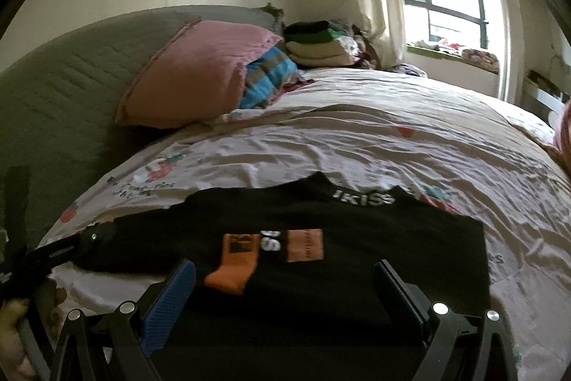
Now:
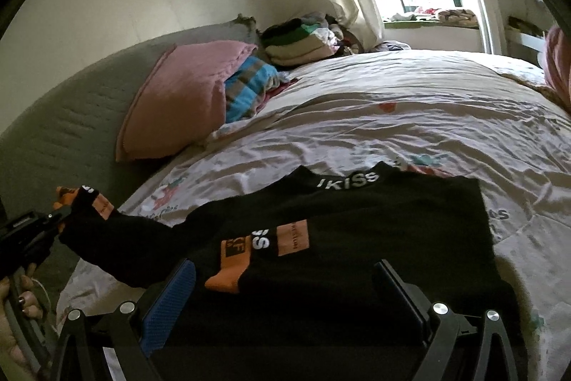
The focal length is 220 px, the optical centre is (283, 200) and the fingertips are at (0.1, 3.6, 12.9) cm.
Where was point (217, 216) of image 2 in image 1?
[220, 206]
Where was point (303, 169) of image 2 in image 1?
[320, 175]
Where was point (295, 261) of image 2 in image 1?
[304, 270]
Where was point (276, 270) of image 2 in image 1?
[283, 277]
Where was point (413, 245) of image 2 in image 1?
[420, 273]
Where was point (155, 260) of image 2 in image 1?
[148, 242]
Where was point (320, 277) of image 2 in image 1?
[332, 292]
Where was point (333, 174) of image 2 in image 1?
[348, 187]
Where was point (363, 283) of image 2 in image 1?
[373, 304]
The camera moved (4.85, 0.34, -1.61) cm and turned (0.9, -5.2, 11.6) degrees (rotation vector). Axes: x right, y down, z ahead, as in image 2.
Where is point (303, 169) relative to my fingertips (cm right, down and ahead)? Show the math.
Same point in image 1: (320, 175)
Lens distortion: small
Without the rotation = (320, 175) rotated by (-0.9, 5.2, -11.6) degrees = (335, 169)
Shift in x = 335 − 303 = 32 px
Pixels from centre = 335 − 283 = 52 px
Depth = (focal length × move right − pixels from centre × move ahead) / shift = (220 × 4.85 − 52 × (-1.61)) / 32 = (1067 − (-83.72)) / 32 = 1150.72 / 32 = 36.0 cm
Right of the camera = (x − centre x) × depth / focal length = (303 − 283) × 36.0 / 220 = 3.3 cm
Down from the camera = (y − centre y) × depth / focal length = (169 − 200) × 36.0 / 220 = -5.1 cm
Offset = (right, down, depth) − fingertips = (3.3, -5.1, 36.0) − (0.1, 3.6, 12.9) = (3.2, -8.7, 23.1) cm
Is that point where the fingertips would close? no
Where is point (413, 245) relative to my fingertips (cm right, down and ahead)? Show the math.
Same point in image 1: (420, 273)
Lens distortion: too large to triangulate
Estimated depth ≈ 20.5 cm
Right of the camera ≈ 14.0 cm
Down from the camera ≈ 4.8 cm
Offset = (right, down, depth) − fingertips = (14.0, 4.8, 20.5) − (0.1, 3.6, 12.9) = (13.9, 1.2, 7.6) cm
Is that point where the fingertips would close? no
